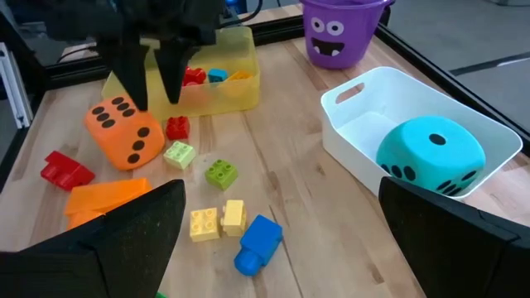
If a caption for this image read 'the teal die at pixel 431,154 is on the right, the blue block at pixel 262,238 is on the left', would the caption contain an error?
no
In top-left-origin pixel coordinates, would checking whether the y of the teal die at pixel 431,154 is below the y of the blue block at pixel 262,238 numerically return true?
yes
If a visual-servo error is the blue block at pixel 262,238's pixel position minus the teal die at pixel 431,154's, does the x part of that error point left or right?
left
